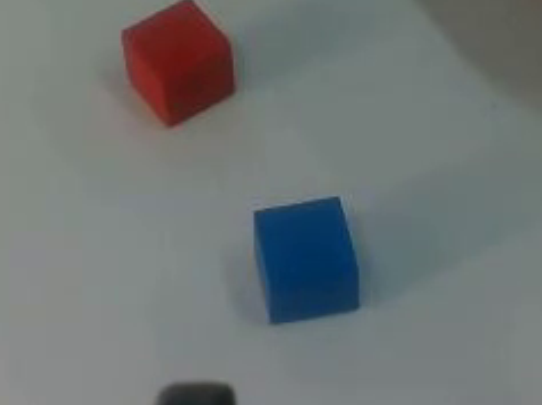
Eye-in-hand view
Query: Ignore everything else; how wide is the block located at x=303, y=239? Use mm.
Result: 29 mm
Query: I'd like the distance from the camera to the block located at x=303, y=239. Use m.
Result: 0.436 m
